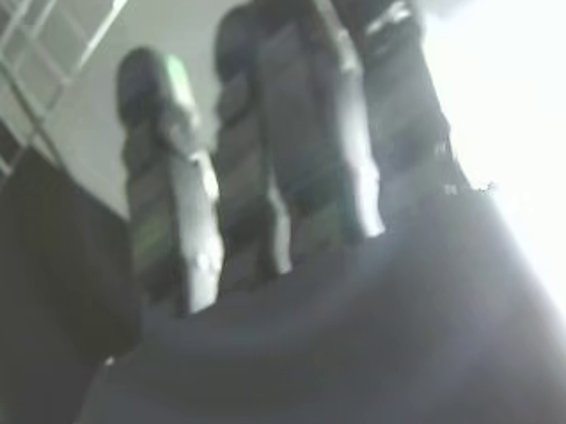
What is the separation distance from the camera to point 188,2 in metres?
0.420

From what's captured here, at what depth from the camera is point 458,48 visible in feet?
1.335

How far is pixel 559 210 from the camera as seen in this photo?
44.9 cm

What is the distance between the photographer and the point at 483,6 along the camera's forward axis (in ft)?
1.288

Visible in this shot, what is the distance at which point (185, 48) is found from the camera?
43.7cm

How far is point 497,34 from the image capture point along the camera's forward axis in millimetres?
399

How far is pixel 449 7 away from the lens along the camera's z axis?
1.297 feet
